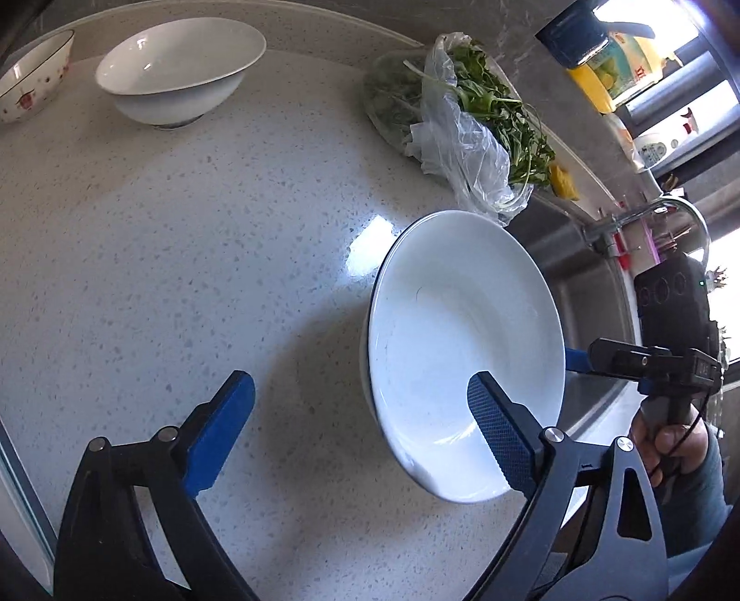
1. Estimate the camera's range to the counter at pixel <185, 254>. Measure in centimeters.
16.1 centimeters
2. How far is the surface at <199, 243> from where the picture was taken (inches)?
6.6 inches
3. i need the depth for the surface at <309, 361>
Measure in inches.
7.5 inches
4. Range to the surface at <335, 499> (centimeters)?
17.4 centimeters
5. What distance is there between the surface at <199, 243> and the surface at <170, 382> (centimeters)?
9.1 centimeters
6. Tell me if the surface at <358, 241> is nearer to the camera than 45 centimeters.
yep
